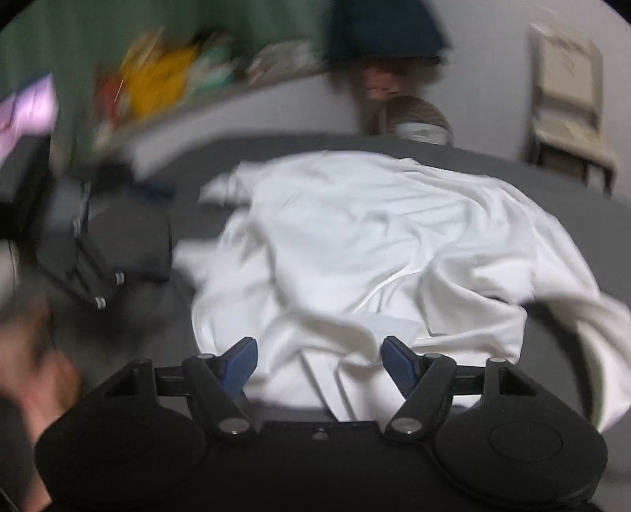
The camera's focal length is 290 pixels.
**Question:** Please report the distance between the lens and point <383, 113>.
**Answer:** 150.4 centimetres

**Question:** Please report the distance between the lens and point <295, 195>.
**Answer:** 39.5 centimetres

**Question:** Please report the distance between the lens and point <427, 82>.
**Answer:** 137.6 centimetres

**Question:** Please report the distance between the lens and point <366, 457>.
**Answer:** 5.1 centimetres

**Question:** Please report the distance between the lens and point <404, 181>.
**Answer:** 40.5 centimetres

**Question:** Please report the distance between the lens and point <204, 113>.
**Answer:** 85.4 centimetres

